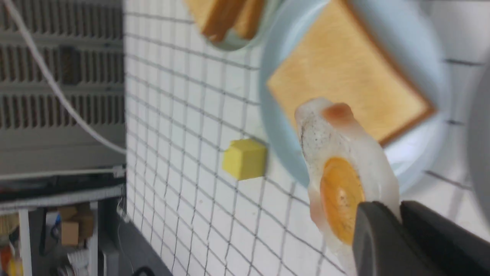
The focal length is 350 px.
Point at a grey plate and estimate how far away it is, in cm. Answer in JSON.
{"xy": [404, 33], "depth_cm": 25.4}
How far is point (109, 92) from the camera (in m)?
1.09
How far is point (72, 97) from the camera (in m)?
1.04
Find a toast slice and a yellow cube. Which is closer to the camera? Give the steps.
Toast slice: pixel (337, 68), depth ≈ 28.0 cm
Yellow cube: pixel (245, 153), depth ≈ 37.3 cm
Compare the depths: 28.0 < 37.3
Closer: toast slice
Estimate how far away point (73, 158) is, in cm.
105.1
